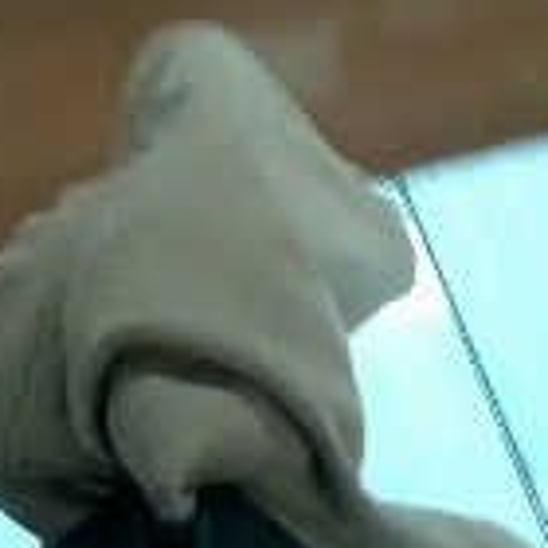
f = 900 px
How far from the camera would you say the spot at pixel (514, 444) is? Roughly is fine.
~64 centimeters
Guess how far the spot at pixel (530, 491) is from the lens. Roughly is fine.
~63 centimeters
Judging from the image, how far is the spot at pixel (530, 491) from the spot at pixel (522, 389)? Roughly is fine.
~7 centimeters
distance from camera to the spot at pixel (510, 452)? Roughly is fine.
~64 centimeters
From where this photo was taken, how far away is the spot at pixel (448, 463)? Roughly is fine.
~63 centimeters
The spot at pixel (5, 538) and the spot at pixel (514, 444): distance? Roughly is fine.
~36 centimeters
Depth to the spot at pixel (518, 420), please. Roughly is fine.
~65 centimeters
